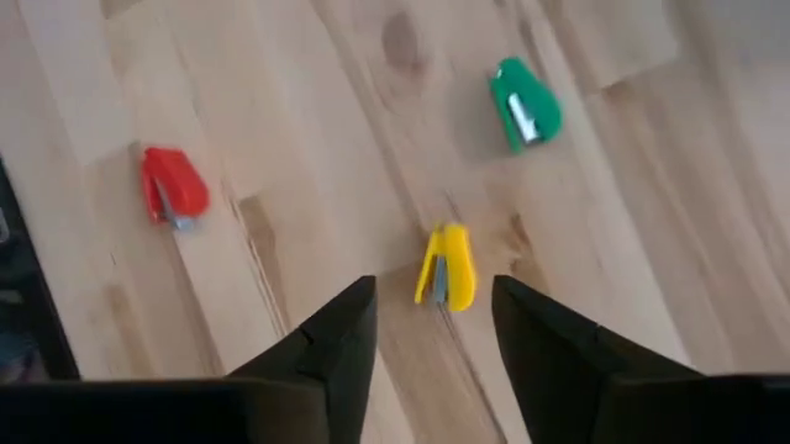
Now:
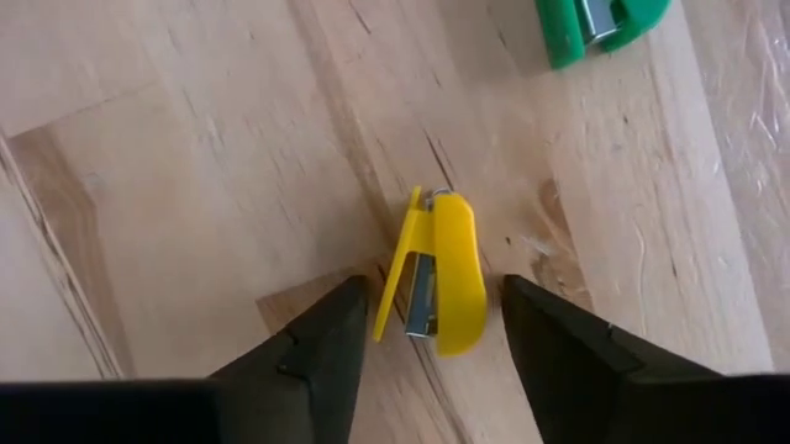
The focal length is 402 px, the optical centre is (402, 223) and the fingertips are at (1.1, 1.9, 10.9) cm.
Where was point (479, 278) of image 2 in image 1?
[472, 267]
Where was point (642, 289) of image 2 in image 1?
[580, 277]
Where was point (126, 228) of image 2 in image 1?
[290, 246]
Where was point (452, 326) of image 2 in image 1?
[457, 295]
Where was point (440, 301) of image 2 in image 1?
[449, 281]
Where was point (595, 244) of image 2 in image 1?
[548, 252]
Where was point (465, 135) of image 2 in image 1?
[467, 191]
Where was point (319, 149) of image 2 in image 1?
[387, 203]
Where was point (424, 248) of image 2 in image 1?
[440, 252]
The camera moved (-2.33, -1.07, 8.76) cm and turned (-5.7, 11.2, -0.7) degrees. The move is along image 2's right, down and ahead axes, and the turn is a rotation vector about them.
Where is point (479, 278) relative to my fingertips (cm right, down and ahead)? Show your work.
Match in image 1: (472, 267)
Lens distortion: small
Without the rotation = (472, 267) rotated by (5.7, -11.2, 0.7) degrees = (392, 227)
Shift in x = 392 − 479 = -87 px
Pixels from centre = 392 − 402 = -10 px
Depth = (focal length × move right − pixels from centre × move ahead) / shift = (402 × (-2.33) − (-10) × 8.76) / (-87) = (-936.66 − (-87.6)) / (-87) = -849.06 / (-87) = 9.8 cm
Right of the camera = (x − centre x) × depth / focal length = (479 − 402) × 9.8 / 402 = 1.9 cm
Down from the camera = (y − centre y) × depth / focal length = (278 − 223) × 9.8 / 402 = 1.3 cm
From the fingertips = (right, down, depth) − fingertips = (1.9, 1.3, 9.8) − (1.1, 1.9, 10.9) = (0.8, -0.6, -1.1) cm
Between the fingers? yes
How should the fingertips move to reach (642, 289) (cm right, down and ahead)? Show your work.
Match in image 1: (580, 277)
Lens distortion: small
Without the rotation = (580, 277) rotated by (5.7, -11.2, 0.7) degrees = (491, 236)
Shift in x = 491 − 642 = -151 px
Pixels from centre = 491 − 402 = 89 px
Depth = (focal length × move right − pixels from centre × move ahead) / shift = (402 × (-2.33) − 89 × 8.76) / (-151) = (-936.66 − 779.64) / (-151) = -1716.3 / (-151) = 11.4 cm
Right of the camera = (x − centre x) × depth / focal length = (642 − 402) × 11.4 / 402 = 6.8 cm
Down from the camera = (y − centre y) × depth / focal length = (289 − 223) × 11.4 / 402 = 1.9 cm
From the fingertips = (right, down, depth) − fingertips = (6.8, 1.9, 11.4) − (1.1, 1.9, 10.9) = (5.7, 0.0, 0.5) cm
Between the fingers? no
